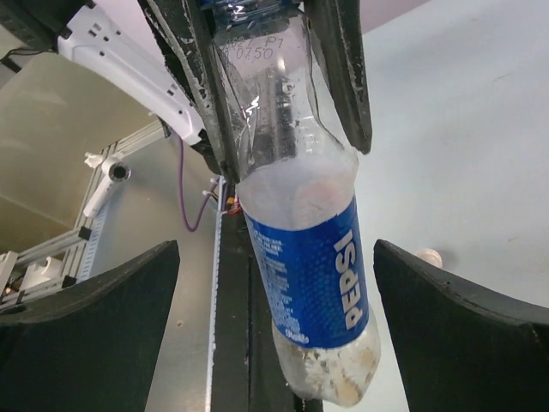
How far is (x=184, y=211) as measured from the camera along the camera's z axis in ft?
2.132

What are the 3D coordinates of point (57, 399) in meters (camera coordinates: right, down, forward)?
(-0.048, 0.041, 0.072)

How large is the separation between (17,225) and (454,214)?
167.6 cm

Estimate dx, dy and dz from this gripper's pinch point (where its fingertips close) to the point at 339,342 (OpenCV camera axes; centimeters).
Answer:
(3.1, 4.8, 1.2)

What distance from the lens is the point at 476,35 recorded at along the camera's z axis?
51.6cm

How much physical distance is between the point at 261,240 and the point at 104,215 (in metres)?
0.784

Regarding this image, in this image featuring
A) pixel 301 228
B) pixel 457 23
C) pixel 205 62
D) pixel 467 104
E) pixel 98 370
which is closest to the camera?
pixel 98 370

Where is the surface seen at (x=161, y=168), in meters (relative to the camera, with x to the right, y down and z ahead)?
(-0.270, -0.091, 0.777)

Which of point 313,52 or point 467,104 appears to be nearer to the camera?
point 313,52

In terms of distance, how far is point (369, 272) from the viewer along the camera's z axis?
0.418m

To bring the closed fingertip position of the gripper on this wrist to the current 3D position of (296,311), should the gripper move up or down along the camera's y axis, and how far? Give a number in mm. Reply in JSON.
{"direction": "down", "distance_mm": 31}

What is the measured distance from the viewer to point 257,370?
419 mm

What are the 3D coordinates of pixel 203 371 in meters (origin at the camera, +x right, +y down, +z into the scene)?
(-0.103, 0.224, 0.458)

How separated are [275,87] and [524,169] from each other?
1.293ft

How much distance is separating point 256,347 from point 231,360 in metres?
0.040

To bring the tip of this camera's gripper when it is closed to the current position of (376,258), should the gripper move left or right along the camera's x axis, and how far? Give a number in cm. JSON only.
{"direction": "right", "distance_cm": 4.4}

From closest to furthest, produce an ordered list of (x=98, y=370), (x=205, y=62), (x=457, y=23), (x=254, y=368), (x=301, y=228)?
(x=98, y=370)
(x=205, y=62)
(x=301, y=228)
(x=254, y=368)
(x=457, y=23)

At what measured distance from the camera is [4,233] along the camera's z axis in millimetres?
1434

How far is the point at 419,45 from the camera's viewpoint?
0.564m

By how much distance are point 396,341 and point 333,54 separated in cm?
10.3

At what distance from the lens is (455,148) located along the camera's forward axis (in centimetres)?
44.1

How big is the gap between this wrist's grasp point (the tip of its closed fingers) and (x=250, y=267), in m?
0.366

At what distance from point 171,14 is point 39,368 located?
0.101 m

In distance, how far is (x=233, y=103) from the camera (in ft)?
0.390

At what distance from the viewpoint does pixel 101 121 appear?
1.090 m

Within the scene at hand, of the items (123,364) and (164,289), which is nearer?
(123,364)

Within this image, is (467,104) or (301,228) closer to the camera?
(301,228)
